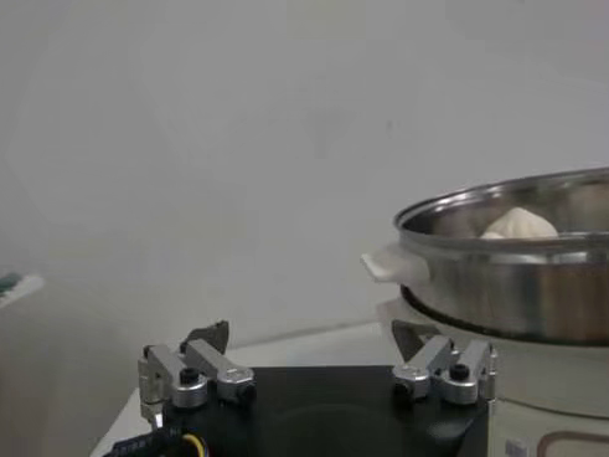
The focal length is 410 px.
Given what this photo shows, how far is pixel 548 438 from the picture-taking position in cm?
30.3

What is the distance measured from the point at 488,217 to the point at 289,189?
0.307 m

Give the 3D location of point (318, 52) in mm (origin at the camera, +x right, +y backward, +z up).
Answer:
(21, -635, 272)

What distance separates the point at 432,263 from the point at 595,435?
0.159 m

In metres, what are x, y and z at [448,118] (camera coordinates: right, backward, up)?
(0.228, -0.656, 0.174)

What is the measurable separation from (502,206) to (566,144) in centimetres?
26.9

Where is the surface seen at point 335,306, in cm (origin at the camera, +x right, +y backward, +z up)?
(5.4, -71.6, -13.6)

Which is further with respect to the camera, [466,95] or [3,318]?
[3,318]

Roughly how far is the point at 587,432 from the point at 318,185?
0.473 meters

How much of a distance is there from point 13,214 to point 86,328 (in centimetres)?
23.4

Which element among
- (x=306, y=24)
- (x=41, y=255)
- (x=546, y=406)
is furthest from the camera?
(x=41, y=255)

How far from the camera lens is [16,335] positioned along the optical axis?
0.717m

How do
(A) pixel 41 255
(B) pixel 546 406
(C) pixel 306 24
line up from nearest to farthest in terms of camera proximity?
(B) pixel 546 406, (C) pixel 306 24, (A) pixel 41 255

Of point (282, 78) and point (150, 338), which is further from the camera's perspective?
point (150, 338)

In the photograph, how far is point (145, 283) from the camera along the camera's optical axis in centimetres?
70.2

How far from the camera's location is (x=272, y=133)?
0.656 metres

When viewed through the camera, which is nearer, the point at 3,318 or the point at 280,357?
the point at 280,357

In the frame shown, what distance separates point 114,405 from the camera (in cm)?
74.8

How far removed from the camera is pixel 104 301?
70.7cm

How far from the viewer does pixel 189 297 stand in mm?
708

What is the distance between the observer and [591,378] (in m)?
0.276

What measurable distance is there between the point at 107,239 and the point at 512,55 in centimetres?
72.2

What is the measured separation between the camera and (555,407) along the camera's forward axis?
0.974ft
